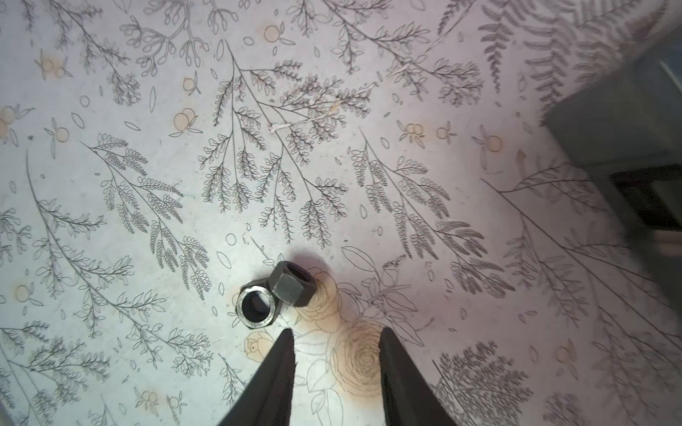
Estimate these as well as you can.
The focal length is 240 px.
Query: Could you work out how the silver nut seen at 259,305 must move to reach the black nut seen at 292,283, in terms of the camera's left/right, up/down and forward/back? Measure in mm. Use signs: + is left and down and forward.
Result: [-20, -15, -15]
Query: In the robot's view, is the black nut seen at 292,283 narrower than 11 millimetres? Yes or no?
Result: no
